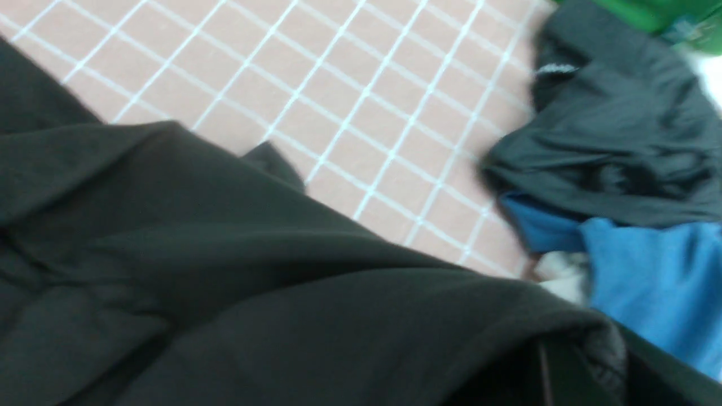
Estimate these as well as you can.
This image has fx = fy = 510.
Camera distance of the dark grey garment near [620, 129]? 42.9 centimeters
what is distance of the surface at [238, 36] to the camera 43.1 centimeters
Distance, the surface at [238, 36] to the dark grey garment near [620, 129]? 32.8 centimeters
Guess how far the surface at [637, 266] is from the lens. 37.0 centimeters
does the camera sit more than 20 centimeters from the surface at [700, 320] Yes
